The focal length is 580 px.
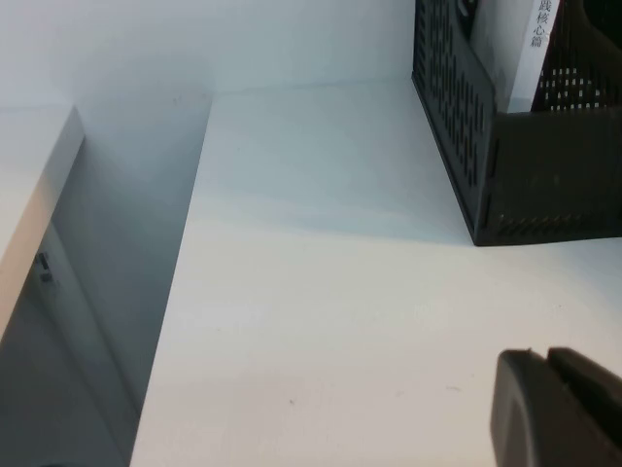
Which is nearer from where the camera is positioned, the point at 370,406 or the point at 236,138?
the point at 370,406

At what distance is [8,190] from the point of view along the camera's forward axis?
0.488 meters

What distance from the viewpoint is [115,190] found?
0.648 metres

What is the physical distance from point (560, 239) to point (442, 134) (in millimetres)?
131

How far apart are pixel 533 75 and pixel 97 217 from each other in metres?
0.503

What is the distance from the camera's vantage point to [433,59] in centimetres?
48.7

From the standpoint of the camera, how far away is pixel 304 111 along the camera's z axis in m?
0.552

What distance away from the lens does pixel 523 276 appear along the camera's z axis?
0.369 metres

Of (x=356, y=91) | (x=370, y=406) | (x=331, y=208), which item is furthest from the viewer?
(x=356, y=91)

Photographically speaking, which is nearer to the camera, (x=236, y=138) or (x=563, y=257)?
(x=563, y=257)

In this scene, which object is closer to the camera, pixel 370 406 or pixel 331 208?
pixel 370 406

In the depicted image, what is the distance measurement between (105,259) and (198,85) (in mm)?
256

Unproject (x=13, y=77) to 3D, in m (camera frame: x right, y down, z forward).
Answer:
(-0.290, -0.154, 0.569)

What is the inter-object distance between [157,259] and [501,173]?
469mm

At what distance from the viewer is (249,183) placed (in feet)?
1.536

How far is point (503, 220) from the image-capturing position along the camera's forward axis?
0.380m

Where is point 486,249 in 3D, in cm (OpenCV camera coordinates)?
(11.7, 0.9, 39.1)

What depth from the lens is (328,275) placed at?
0.380 metres

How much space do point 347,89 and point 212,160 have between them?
16.5cm

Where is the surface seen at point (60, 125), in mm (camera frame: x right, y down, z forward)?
(-241, -105, 563)

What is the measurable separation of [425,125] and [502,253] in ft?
0.568

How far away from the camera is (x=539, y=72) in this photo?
1.090ft

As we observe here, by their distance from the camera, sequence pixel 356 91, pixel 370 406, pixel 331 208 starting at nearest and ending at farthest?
pixel 370 406, pixel 331 208, pixel 356 91
